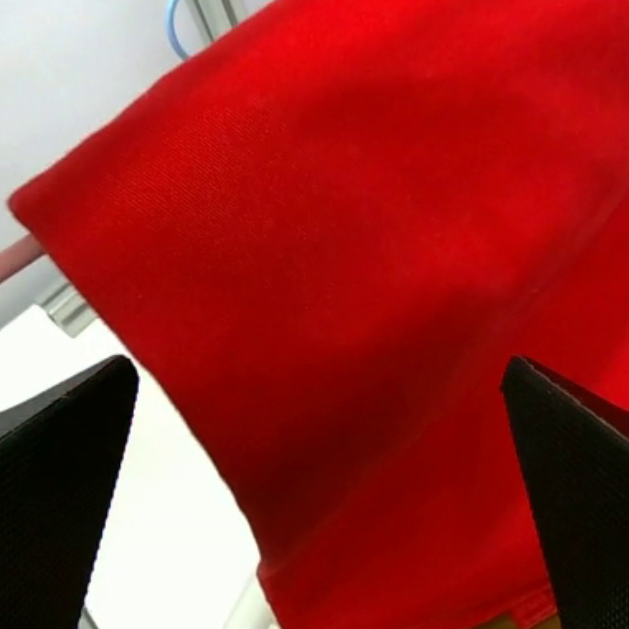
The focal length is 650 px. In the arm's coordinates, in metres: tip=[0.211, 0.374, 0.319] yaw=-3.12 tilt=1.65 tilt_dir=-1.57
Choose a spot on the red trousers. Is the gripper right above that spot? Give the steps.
Red trousers: at (484, 227)
Where the gripper would land: (320, 369)
Gap right in the image ~ 0.043 m
Gap up in the image ~ 0.025 m
Image right, in the arm's axes = (cos(yaw), sin(yaw)) = (cos(-3.12), sin(-3.12)) = (-1.000, -0.022)
Image up, in the arm's axes = (-sin(yaw), cos(yaw)) = (0.022, -1.000)
Move = gap right * image right + gap up * image up = 0.043 * (-1.000, -0.022) + 0.025 * (0.022, -1.000) = (-0.042, -0.026) m
New position = tip + move = (0.211, 0.374) + (-0.042, -0.026) = (0.169, 0.348) m
Distance to move = sqrt((-0.042)**2 + (-0.026)**2) = 0.049 m
Lined up (within 0.02 m)? 0.049 >= 0.02, so no
